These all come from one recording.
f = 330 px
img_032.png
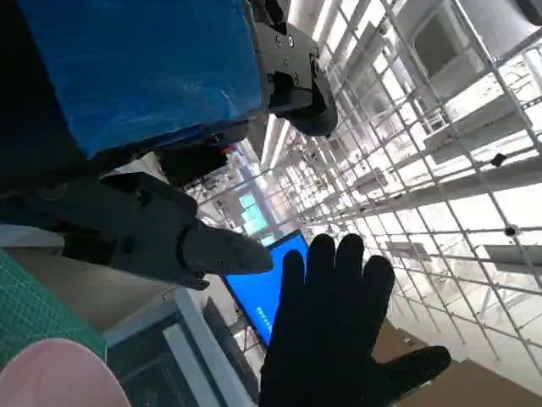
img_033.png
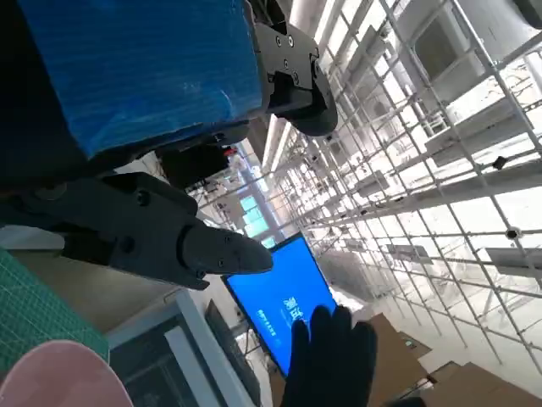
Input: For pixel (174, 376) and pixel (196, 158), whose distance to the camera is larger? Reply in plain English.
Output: Between pixel (174, 376) and pixel (196, 158), the more distant from the lens is pixel (196, 158).
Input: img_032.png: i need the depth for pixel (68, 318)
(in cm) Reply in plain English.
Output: Relative to the camera, pixel (68, 318) sits at a depth of 49.5 centimetres.
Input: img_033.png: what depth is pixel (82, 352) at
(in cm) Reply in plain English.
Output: From where the picture was taken, pixel (82, 352) is about 32.2 centimetres away.
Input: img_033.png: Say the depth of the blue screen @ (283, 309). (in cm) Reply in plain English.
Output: The picture puts the blue screen @ (283, 309) at a depth of 120.8 centimetres.
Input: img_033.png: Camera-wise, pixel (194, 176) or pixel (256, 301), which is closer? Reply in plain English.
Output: In the comparison between pixel (194, 176) and pixel (256, 301), the closer to the camera is pixel (256, 301).
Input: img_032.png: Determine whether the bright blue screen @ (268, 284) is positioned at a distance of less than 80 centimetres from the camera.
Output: No.
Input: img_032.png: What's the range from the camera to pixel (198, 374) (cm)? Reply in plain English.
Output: Pixel (198, 374) appears at a camera distance of 104.9 centimetres.
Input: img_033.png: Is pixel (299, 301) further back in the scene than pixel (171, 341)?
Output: Yes.
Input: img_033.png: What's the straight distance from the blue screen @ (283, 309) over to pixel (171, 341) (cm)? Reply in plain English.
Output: The blue screen @ (283, 309) and pixel (171, 341) are 39.9 centimetres apart.
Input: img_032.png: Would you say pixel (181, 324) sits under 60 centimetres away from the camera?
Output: No.
